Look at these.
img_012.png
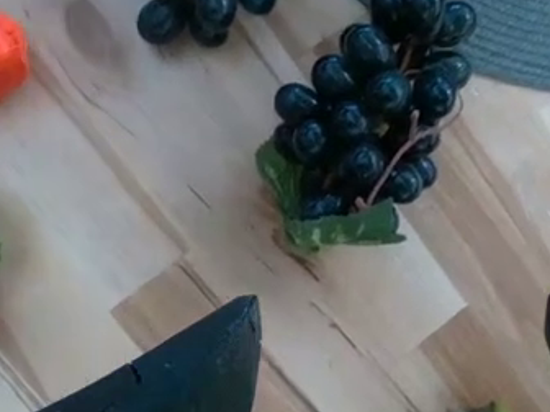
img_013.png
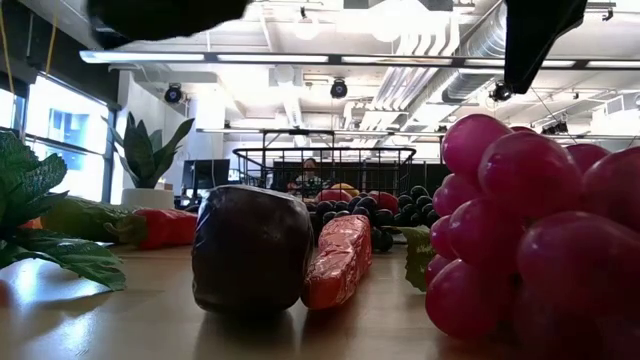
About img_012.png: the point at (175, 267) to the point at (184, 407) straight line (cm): 18
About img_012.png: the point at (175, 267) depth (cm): 25
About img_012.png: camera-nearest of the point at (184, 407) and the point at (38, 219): point at (184, 407)
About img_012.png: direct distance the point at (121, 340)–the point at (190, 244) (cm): 5
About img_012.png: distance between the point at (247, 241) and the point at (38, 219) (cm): 9
